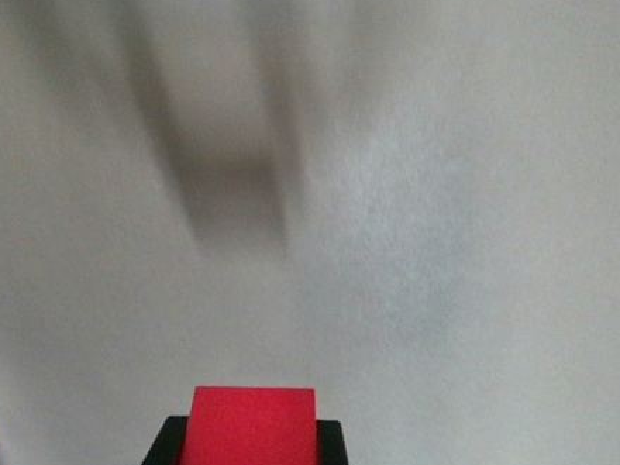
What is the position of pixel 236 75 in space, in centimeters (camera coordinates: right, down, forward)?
(-2.4, -5.0, 17.7)

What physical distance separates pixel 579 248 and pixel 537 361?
2.21 inches

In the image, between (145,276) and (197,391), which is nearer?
(197,391)

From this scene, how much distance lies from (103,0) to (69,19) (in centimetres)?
1.3

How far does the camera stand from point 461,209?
19.8 cm

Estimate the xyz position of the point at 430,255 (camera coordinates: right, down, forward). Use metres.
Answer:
(0.045, 0.009, 0.209)

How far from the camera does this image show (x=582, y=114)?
0.179m

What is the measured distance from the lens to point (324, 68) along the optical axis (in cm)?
17.5

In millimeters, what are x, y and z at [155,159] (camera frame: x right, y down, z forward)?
(-55, -26, 193)

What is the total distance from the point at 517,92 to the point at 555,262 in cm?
6.9

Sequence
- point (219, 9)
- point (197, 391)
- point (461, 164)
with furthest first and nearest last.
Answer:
point (461, 164), point (219, 9), point (197, 391)

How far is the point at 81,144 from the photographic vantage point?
7.42 inches

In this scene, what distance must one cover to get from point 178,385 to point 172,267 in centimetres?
6.7

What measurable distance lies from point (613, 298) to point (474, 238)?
63 mm

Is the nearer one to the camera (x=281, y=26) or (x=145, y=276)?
(x=281, y=26)

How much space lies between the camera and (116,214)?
202 millimetres

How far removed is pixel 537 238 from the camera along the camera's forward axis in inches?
8.00

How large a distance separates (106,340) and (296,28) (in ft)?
0.501

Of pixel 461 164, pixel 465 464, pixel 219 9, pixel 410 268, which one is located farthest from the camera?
pixel 465 464

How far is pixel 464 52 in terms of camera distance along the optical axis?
171 millimetres

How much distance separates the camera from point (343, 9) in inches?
6.55

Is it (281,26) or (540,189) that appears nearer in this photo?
(281,26)

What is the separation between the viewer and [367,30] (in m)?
0.169
